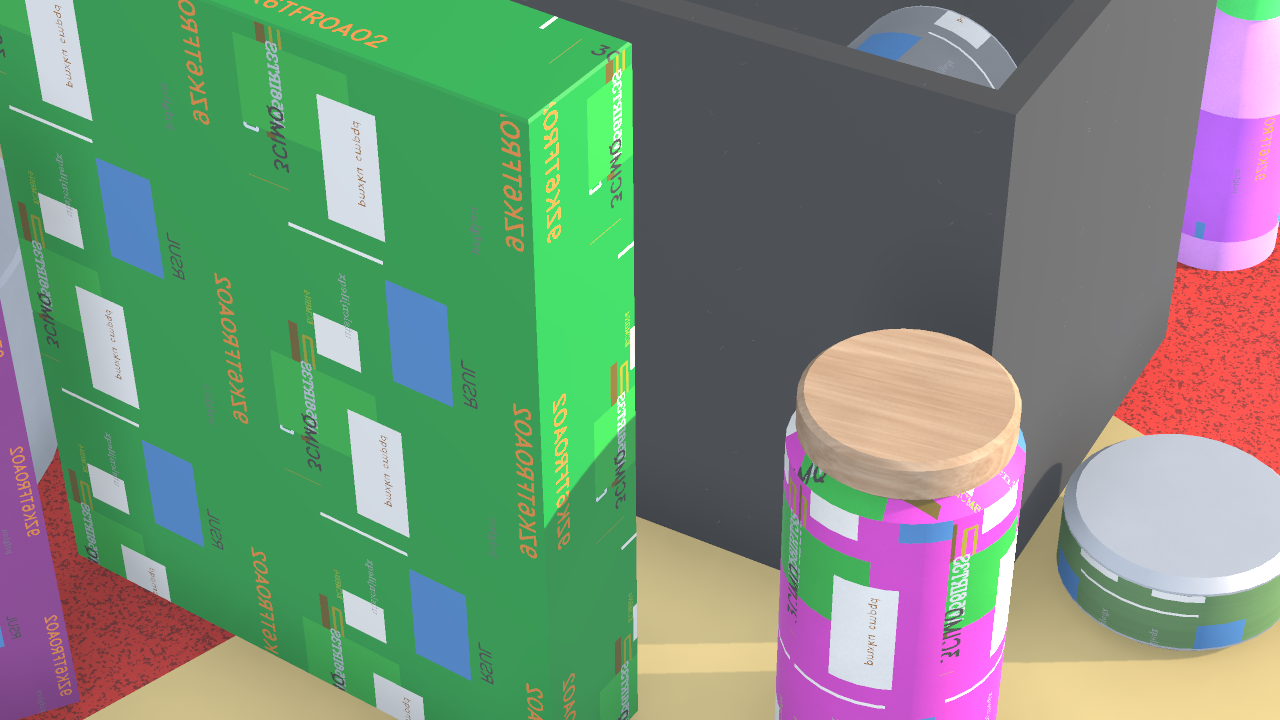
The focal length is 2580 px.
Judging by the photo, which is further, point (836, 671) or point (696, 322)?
point (696, 322)

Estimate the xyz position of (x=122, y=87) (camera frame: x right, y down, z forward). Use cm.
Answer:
(-15.7, -8.3, 78.4)

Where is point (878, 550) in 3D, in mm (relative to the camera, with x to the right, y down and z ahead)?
(71, 57, 770)

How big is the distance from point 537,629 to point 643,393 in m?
0.14

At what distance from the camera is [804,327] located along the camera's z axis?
34.20 inches

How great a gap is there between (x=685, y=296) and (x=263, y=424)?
153mm

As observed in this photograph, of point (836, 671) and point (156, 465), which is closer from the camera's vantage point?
point (836, 671)

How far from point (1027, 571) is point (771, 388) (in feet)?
0.41

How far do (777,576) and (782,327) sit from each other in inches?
4.37

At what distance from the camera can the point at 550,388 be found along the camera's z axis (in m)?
0.75

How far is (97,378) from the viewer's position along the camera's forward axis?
878 mm

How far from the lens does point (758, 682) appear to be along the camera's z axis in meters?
0.90

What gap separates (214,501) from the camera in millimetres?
877

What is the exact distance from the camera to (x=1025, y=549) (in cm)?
95.0

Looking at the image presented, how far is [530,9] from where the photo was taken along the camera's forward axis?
0.73 m

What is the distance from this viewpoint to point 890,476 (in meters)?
0.76

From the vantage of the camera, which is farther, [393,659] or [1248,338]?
[1248,338]
